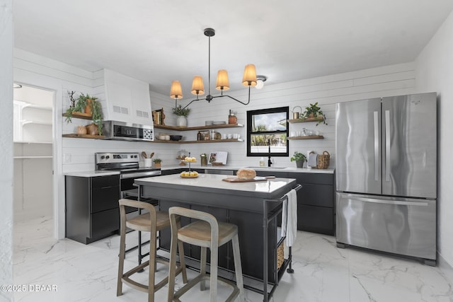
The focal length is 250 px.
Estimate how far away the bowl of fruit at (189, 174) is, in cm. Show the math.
Endpoints: (179, 174), (198, 174)
True size ~ 21.0 cm
Size in the image = 198 - 179 = 19 px
Depth = focal length * true size / size in the image = 250 * 21.0 / 19 = 276.3 cm
